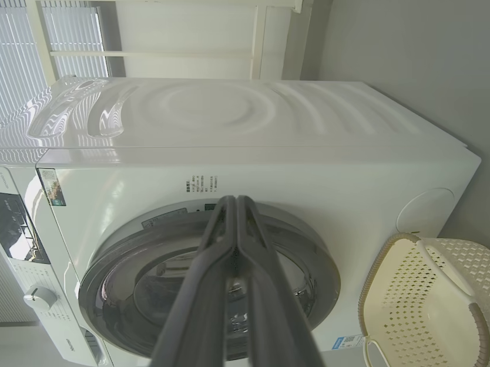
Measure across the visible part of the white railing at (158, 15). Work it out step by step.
True size ≈ 99.6 cm
Edges: (27, 15), (265, 15)
Size in the image = 265 - 27 = 238 px
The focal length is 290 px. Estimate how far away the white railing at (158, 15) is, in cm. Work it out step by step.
Depth = focal length × true size / size in the image = 290 × 99.6 / 238 = 121.4 cm
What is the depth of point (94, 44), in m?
1.395
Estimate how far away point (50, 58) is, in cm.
127.9
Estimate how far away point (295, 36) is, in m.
1.316
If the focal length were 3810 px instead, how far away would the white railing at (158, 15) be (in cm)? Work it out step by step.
Depth = focal length × true size / size in the image = 3810 × 99.6 / 238 = 1594.4 cm
